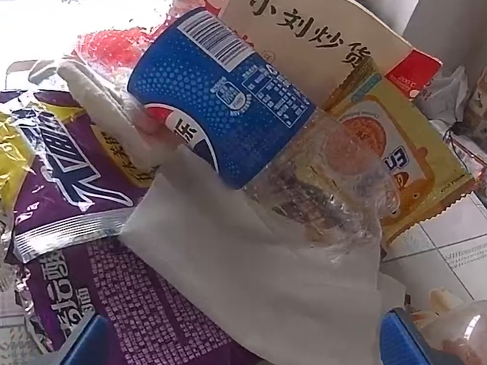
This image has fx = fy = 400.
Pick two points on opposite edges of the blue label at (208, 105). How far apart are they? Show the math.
Actual size ≈ 5.7 cm
Edges: (180, 138), (256, 53)
Apparent size = √((256 − 180)² + (138 − 53)²) = 114 px
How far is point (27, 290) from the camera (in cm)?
12.3
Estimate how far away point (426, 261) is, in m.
0.267
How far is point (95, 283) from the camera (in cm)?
14.6
